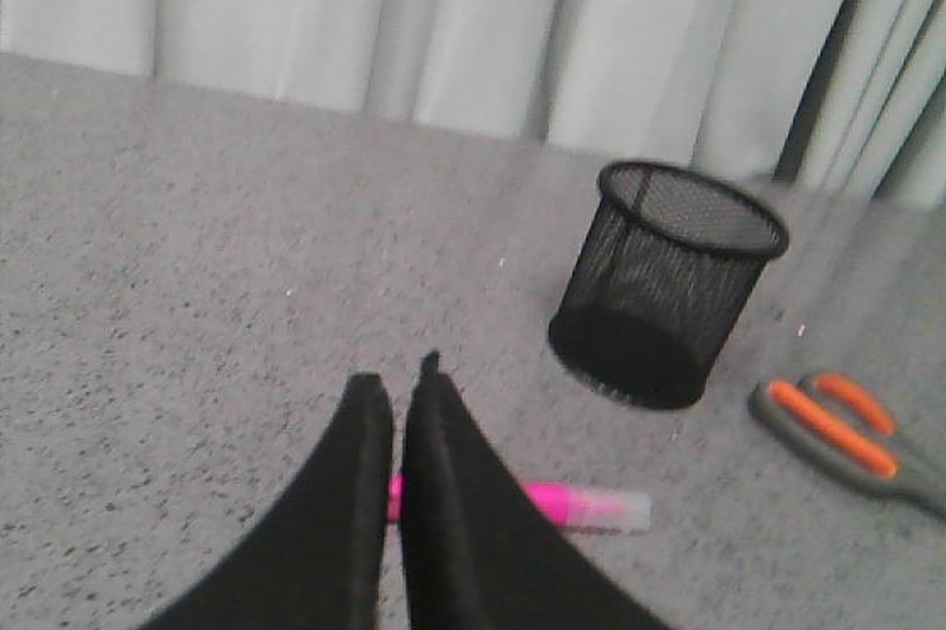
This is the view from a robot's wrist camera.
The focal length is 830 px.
fingertip distance (the scissors) (cm)	36.4
